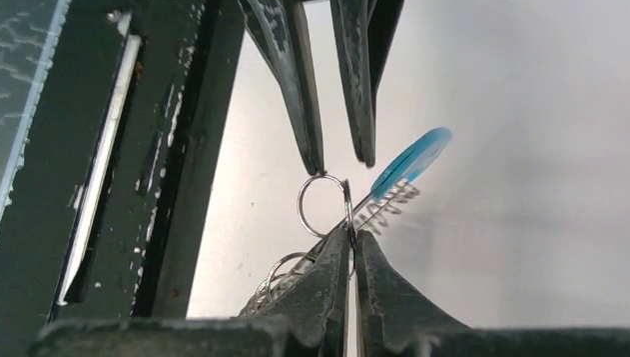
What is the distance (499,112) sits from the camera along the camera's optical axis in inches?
14.20

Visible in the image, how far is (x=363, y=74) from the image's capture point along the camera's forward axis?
0.120 meters

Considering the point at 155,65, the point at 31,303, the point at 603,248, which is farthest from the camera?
the point at 155,65

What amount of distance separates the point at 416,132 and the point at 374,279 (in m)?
0.282

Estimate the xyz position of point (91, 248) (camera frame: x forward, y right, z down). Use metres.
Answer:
(0.360, -0.178, 0.056)

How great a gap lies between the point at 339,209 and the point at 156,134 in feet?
0.550

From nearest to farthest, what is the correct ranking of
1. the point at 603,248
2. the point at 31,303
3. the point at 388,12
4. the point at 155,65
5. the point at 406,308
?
1. the point at 406,308
2. the point at 388,12
3. the point at 603,248
4. the point at 31,303
5. the point at 155,65

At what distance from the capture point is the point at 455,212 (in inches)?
13.54

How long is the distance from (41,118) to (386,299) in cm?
39.4

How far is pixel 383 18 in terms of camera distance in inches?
6.18

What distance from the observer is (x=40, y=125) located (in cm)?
38.4

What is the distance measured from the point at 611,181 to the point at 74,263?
446 millimetres

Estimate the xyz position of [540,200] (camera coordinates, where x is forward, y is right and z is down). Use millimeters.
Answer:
(341, 189, 18)

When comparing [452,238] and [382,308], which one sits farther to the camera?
[452,238]

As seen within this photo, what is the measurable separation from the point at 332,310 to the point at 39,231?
35.9 centimetres

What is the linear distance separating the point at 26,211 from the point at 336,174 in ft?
0.828

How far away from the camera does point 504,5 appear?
1.260 ft

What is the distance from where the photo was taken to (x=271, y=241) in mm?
350

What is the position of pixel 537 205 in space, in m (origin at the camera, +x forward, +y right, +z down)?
(0.340, 0.186, 0.022)

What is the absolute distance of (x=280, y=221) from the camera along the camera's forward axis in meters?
0.354

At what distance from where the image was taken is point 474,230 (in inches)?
13.36

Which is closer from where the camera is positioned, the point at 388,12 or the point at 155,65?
the point at 388,12
